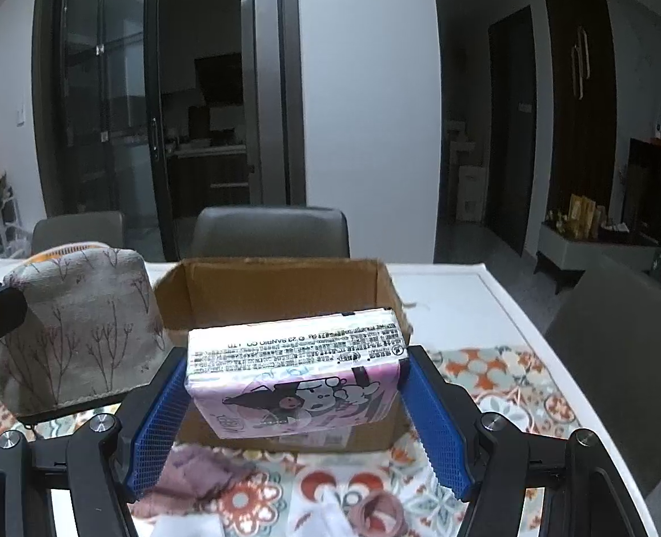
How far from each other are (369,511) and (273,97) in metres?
1.587

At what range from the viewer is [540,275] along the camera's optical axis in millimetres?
2339

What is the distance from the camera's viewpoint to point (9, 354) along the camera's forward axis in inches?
4.42

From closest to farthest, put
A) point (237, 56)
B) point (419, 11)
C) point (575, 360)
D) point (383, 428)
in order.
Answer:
point (383, 428), point (575, 360), point (419, 11), point (237, 56)

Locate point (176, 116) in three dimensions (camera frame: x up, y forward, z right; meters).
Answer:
(1.708, 3.411, -1.692)

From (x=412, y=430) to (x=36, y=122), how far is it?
2239 mm

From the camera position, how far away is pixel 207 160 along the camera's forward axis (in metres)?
3.295

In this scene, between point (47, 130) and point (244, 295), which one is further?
point (47, 130)

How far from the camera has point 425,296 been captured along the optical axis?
621 mm

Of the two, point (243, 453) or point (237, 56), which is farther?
point (237, 56)

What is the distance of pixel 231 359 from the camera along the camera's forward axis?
0.346ft

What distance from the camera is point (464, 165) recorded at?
330.6 cm

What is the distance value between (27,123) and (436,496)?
7.795 ft

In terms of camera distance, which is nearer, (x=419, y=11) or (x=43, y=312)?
(x=43, y=312)

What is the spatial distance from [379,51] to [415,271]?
1.042m

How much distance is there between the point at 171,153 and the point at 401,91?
9.138 feet

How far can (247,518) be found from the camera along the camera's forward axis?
0.806 ft

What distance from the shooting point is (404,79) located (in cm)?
129.2

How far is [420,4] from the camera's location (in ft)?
3.766

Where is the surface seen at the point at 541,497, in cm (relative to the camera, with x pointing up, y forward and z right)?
(-22.1, 24.2, 21.1)

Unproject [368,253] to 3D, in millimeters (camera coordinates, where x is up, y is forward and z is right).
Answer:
(68, 1611, 176)

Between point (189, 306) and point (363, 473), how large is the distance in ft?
0.895

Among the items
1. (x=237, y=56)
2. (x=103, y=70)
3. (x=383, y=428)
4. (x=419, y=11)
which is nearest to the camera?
(x=383, y=428)
